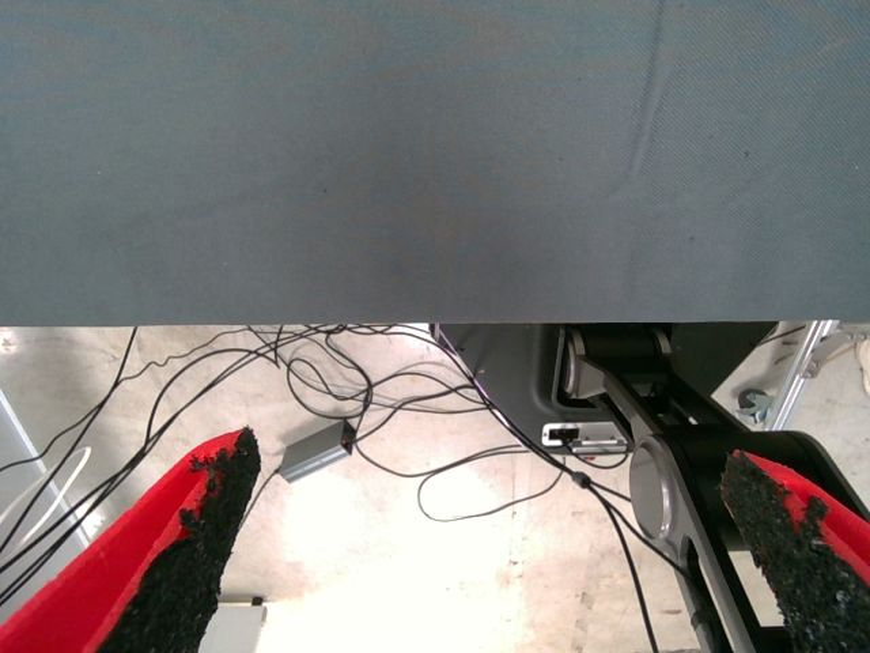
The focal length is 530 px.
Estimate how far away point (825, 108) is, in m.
0.206
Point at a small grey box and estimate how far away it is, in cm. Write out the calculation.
Position in the image: (331, 445)
Opposite edges: (278, 468), (355, 433)
Size in the image = √((355 − 278)² + (468 − 433)²) = 85 px
True size ≈ 23.9 cm
Distance = focal length × true size ÷ size in the image = 530 × 23.9 ÷ 85 = 149.0 cm
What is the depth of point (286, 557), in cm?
181.3
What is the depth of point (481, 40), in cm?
19.0
